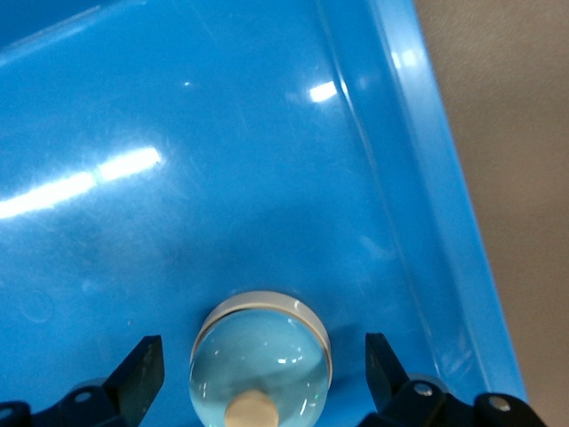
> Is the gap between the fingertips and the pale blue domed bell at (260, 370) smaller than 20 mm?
No.
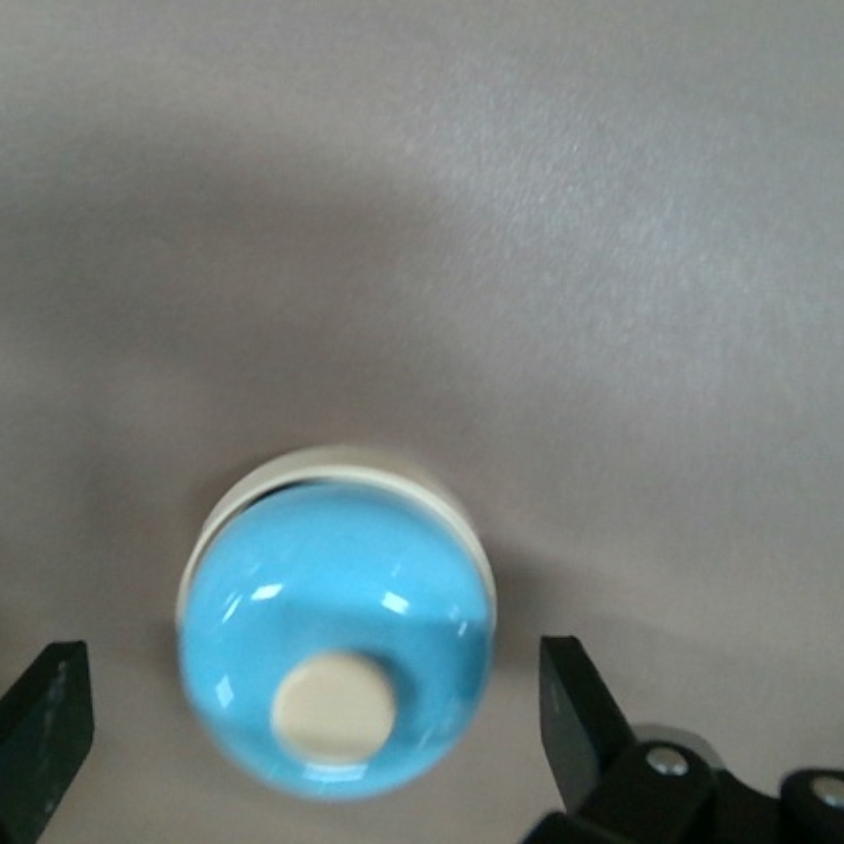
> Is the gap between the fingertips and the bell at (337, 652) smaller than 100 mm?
Yes.
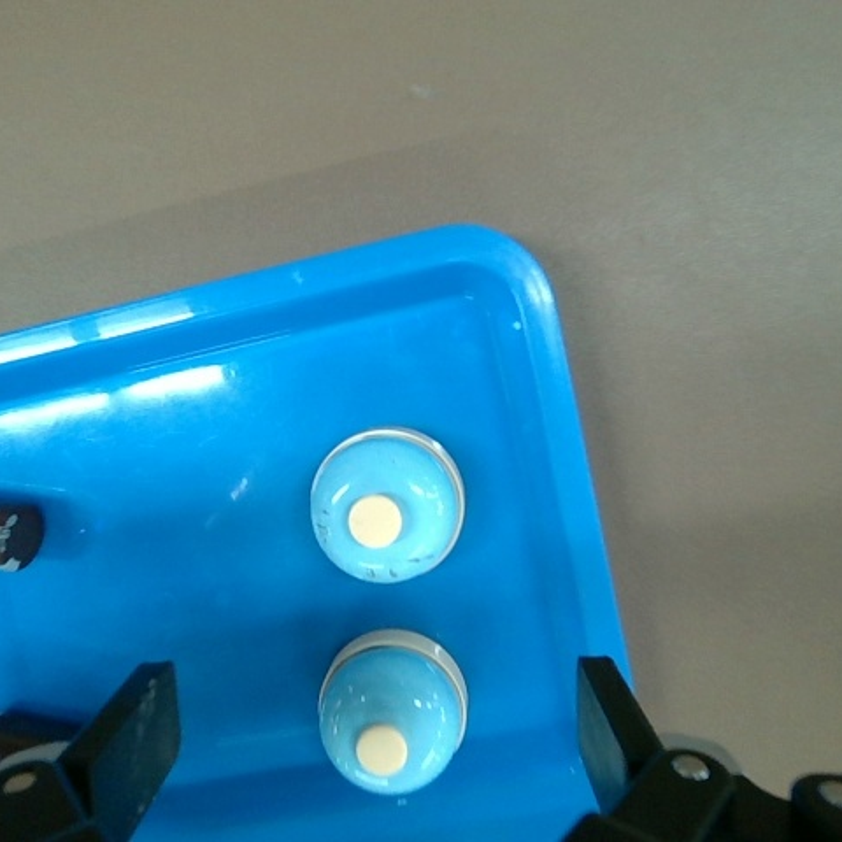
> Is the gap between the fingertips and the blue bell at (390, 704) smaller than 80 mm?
No.
